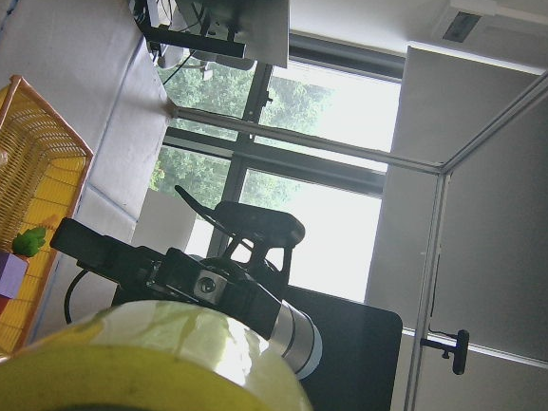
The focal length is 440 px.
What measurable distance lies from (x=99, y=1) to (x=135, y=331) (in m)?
0.907

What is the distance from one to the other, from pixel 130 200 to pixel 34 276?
547 mm

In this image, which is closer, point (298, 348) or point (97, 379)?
point (97, 379)

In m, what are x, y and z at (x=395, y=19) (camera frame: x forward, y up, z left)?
(2.698, 1.127, -0.735)

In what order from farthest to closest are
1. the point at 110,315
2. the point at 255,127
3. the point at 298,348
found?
the point at 255,127, the point at 298,348, the point at 110,315

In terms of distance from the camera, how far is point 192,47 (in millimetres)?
1265

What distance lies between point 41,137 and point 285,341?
595mm

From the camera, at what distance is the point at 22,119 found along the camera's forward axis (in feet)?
2.255

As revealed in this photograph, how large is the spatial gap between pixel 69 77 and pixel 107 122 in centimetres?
21.0

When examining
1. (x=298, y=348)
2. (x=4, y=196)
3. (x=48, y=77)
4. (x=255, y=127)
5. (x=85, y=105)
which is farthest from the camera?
(x=255, y=127)

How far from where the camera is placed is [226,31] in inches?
51.41

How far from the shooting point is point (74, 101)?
0.869 meters

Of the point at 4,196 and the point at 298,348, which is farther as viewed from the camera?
the point at 4,196

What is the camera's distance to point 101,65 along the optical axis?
947mm

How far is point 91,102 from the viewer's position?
0.940 m

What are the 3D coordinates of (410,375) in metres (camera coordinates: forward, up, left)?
(1.291, -0.496, -0.398)

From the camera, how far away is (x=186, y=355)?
0.141 metres

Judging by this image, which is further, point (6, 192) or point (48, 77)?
point (48, 77)

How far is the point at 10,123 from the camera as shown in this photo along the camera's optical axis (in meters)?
0.680

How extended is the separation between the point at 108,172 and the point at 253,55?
63.2 cm

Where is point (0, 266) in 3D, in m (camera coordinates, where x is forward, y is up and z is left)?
(0.648, -0.091, 0.407)

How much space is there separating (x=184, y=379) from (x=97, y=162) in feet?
3.245

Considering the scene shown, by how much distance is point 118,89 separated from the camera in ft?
3.450
